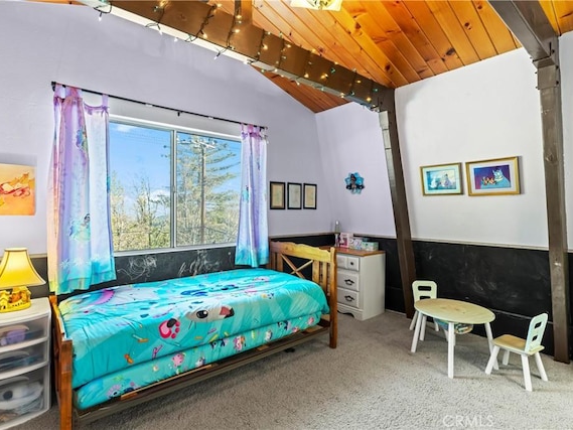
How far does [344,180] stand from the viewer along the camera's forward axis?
13.5ft

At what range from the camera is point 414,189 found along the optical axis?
11.2 feet

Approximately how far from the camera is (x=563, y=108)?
2.36 m

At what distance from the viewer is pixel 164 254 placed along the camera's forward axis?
298 cm

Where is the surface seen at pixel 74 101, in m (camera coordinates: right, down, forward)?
(-1.61, -0.86, 2.37)

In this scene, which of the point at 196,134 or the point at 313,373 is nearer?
the point at 313,373

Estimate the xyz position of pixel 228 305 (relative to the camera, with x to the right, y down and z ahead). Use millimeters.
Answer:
(-425, 659, 2270)

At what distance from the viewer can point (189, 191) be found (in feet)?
10.5

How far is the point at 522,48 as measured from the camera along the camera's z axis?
7.89 ft

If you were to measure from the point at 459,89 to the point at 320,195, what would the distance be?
6.81 feet

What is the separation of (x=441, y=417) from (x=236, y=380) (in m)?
1.41

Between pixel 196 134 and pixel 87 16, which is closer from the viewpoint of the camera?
pixel 87 16

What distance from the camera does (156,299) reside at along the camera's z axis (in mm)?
2357

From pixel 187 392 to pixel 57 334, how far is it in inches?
36.4

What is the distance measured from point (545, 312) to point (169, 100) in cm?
394

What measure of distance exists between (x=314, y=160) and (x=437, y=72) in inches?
70.8

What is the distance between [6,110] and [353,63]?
2762 mm

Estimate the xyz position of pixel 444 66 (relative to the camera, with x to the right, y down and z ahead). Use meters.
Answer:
(1.39, -1.30, 2.74)

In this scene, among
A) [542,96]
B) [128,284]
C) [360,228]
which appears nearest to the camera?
[542,96]

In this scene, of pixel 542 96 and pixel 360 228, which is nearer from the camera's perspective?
pixel 542 96

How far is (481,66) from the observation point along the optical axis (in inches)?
102

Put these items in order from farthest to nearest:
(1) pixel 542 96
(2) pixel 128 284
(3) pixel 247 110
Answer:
(3) pixel 247 110
(2) pixel 128 284
(1) pixel 542 96

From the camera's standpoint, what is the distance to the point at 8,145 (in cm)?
221
